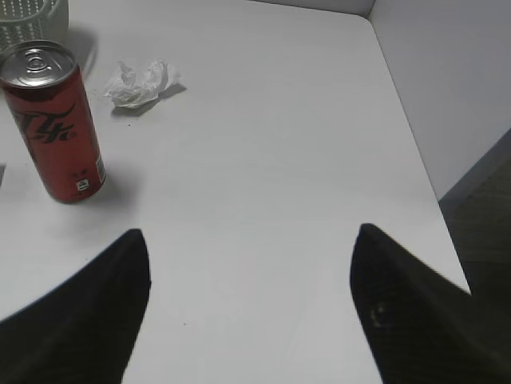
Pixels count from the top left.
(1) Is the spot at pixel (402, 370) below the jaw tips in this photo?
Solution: yes
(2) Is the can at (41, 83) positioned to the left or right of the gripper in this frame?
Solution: left
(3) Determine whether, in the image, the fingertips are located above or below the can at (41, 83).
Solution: below
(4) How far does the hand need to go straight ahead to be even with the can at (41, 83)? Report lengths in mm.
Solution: 176mm
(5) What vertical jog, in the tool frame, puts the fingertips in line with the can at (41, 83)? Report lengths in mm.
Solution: 20mm up
